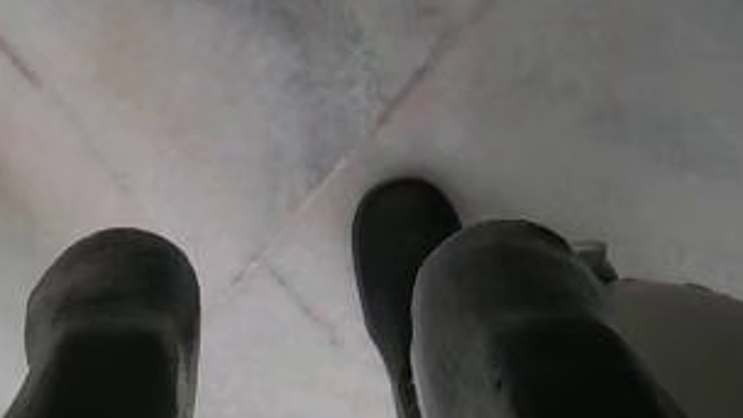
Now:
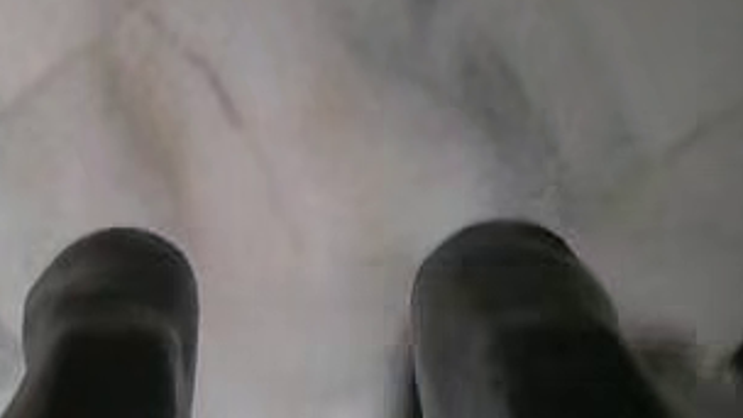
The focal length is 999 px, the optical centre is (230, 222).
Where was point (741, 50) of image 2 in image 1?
out of view
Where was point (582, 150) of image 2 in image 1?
[386, 30]
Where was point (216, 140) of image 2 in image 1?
[18, 103]
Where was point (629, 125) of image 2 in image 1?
out of view
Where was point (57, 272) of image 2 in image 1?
on the gripper
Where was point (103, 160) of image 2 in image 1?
out of view
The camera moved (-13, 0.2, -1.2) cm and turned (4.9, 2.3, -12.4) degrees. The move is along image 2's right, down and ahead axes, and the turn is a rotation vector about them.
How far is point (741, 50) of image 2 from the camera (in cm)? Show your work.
In image 1: out of view, so can't triangulate
Depth ≈ 59.8 cm
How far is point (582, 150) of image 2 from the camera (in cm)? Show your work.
In image 1: (386, 30)
Lens distortion: small
With the camera's turn undone = (386, 30) rotated by (-4.9, -2.3, 12.4) degrees = (372, 150)
Disparity in x = 372 − 582 = -210 px
Pixels from centre = 372 − 230 = 142 px
Depth = (focal length × move right − pixels from centre × move ahead) ÷ disparity = (999 × (-13) − 142 × (-1.2)) ÷ (-210) = (-12987 − (-170.4)) ÷ (-210) = -12816.6 ÷ (-210) = 61.0 cm
